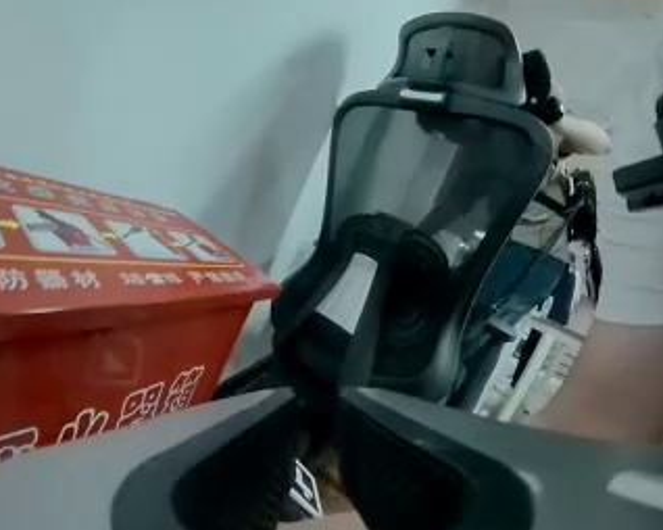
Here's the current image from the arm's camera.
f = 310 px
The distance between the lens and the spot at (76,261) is 0.159 metres.
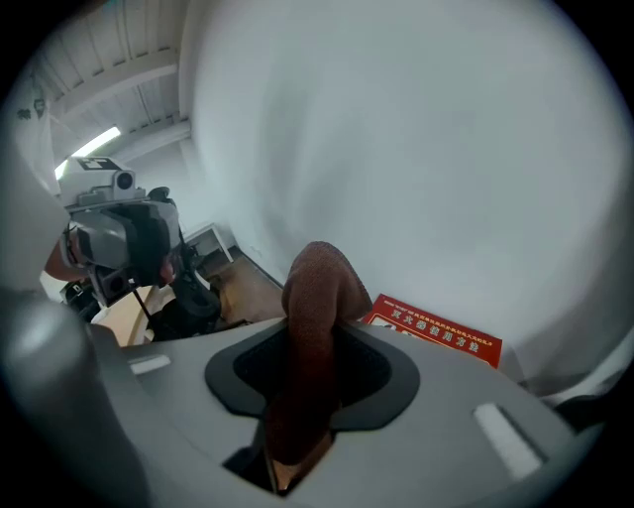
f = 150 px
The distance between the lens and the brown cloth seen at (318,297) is 0.098 metres.
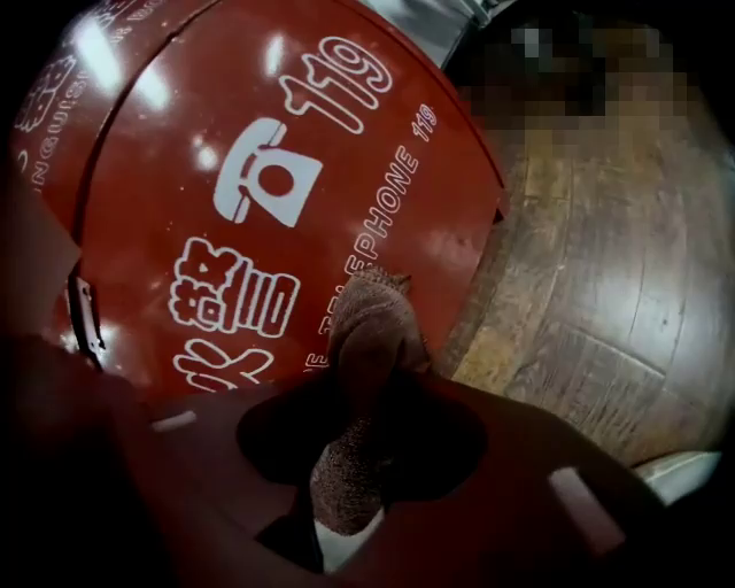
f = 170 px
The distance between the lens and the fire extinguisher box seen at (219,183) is 0.048 metres.
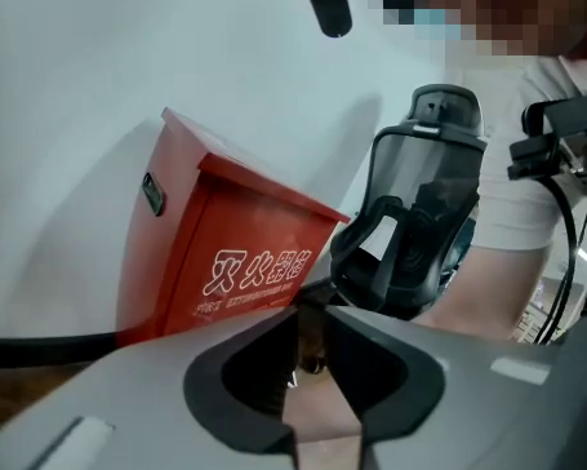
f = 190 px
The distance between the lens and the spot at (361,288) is 0.630 metres.
